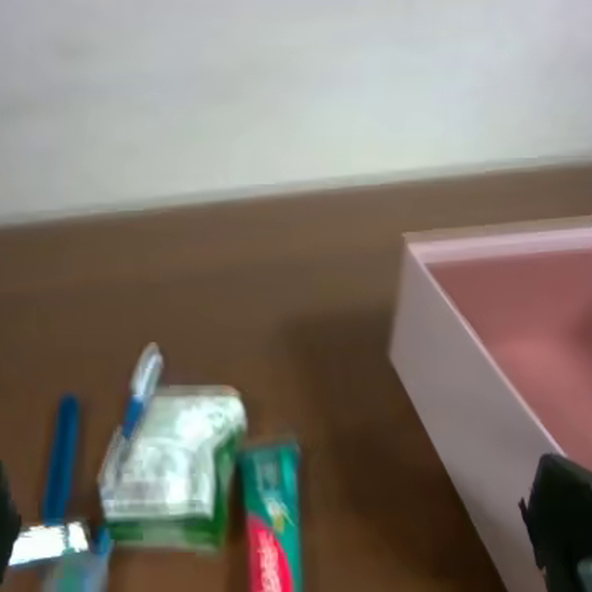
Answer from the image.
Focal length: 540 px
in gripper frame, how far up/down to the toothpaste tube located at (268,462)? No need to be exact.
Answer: Down: 13 cm.
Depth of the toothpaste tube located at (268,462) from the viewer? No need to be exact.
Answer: 29 cm.
